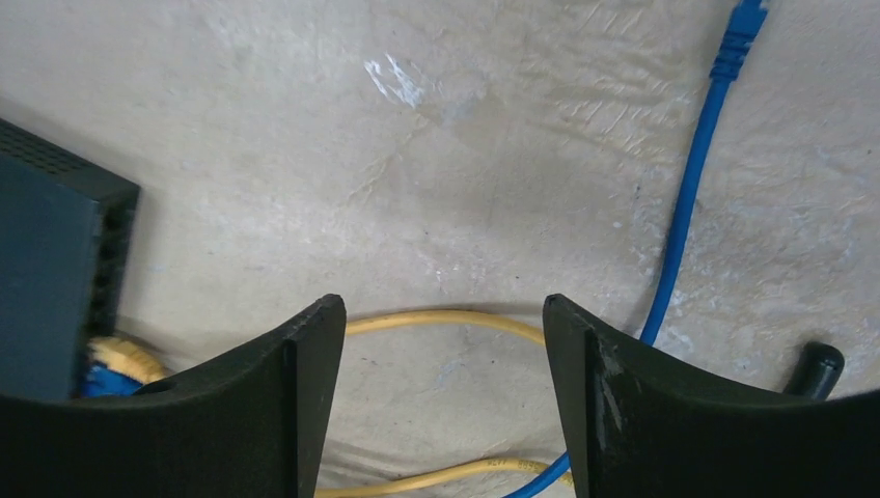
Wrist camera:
The gripper's remaining advance to be level with the switch is 4.7 cm.
The lateral offset of the switch from the gripper fingertips is 18.0 cm to the left.
